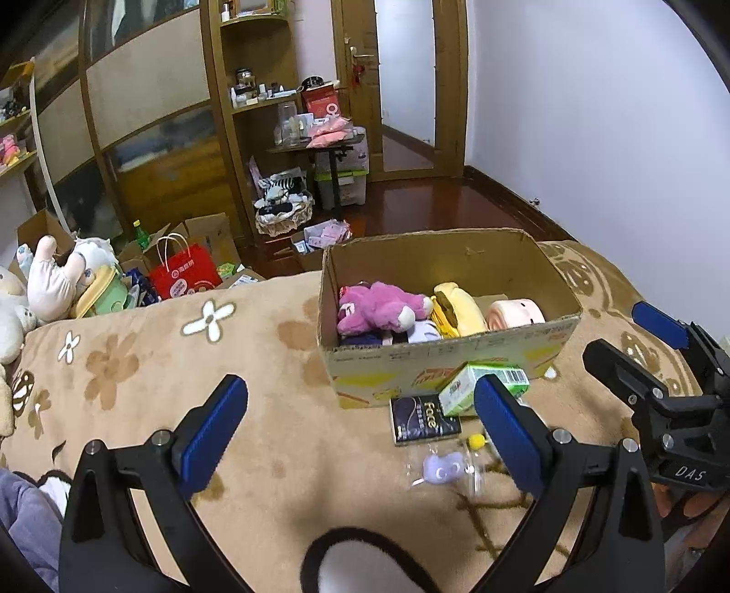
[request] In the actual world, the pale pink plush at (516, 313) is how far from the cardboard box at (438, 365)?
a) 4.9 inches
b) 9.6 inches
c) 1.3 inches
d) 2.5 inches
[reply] a)
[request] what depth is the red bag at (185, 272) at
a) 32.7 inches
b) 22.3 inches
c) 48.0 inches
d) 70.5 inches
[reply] a)
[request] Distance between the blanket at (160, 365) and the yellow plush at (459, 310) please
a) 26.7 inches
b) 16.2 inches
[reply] b)
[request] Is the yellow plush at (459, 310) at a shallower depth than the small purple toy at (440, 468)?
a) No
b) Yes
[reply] a)
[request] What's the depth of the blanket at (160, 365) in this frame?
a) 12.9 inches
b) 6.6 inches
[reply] a)
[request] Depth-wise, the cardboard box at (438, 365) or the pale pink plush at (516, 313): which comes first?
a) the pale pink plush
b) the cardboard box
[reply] b)
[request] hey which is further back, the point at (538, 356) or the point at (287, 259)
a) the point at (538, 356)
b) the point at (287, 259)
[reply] b)
